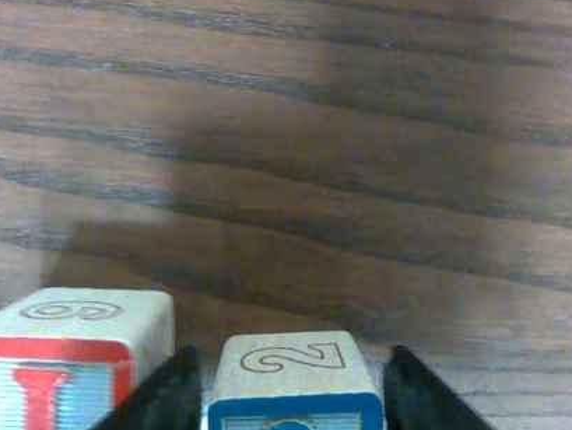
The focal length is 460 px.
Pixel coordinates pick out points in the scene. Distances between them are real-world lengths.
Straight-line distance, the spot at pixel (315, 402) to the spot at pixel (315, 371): 0.9 centimeters.
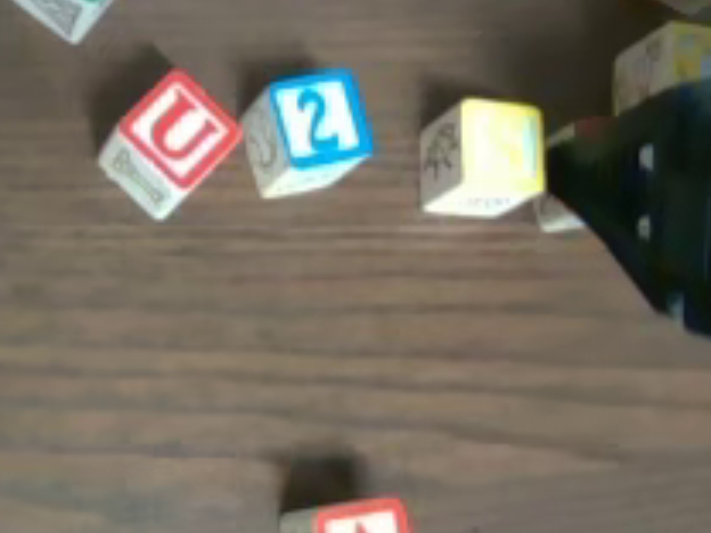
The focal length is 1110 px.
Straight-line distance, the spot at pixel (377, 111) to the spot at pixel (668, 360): 14.1 centimeters.
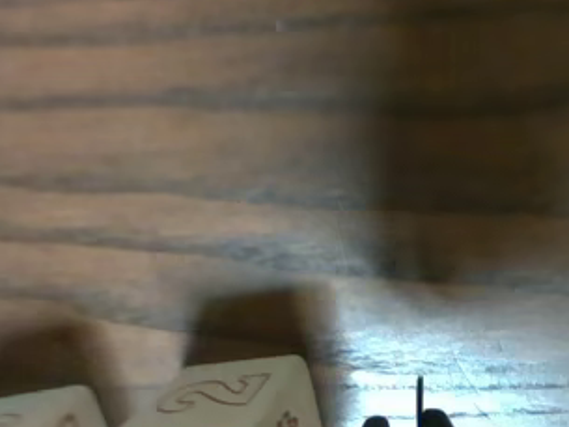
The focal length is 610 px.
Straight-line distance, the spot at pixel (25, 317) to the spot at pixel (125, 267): 2.9 centimeters.
